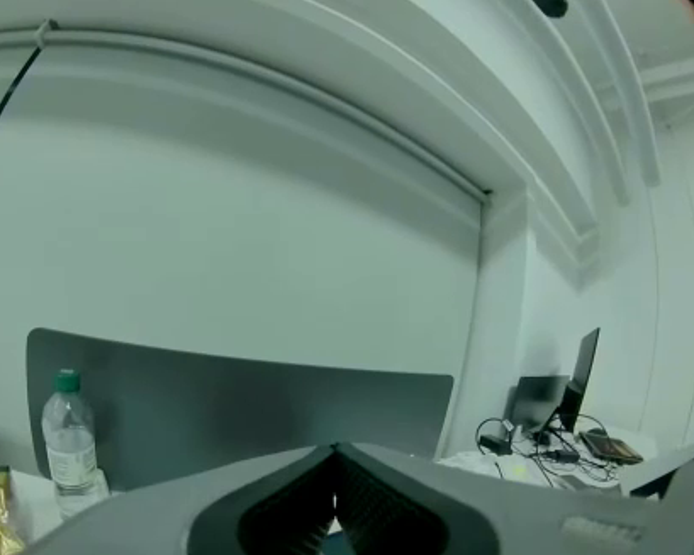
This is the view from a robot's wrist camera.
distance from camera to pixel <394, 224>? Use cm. ~87.7 cm.
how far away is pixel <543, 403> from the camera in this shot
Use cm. ~93.5 cm.
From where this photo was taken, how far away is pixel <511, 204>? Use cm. ~106.1 cm.
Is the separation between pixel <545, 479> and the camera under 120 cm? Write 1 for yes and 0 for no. 1
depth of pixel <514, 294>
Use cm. ~94.2 cm.
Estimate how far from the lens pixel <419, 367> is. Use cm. ~89.4 cm.
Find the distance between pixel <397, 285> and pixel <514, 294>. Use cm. ~51.8 cm.
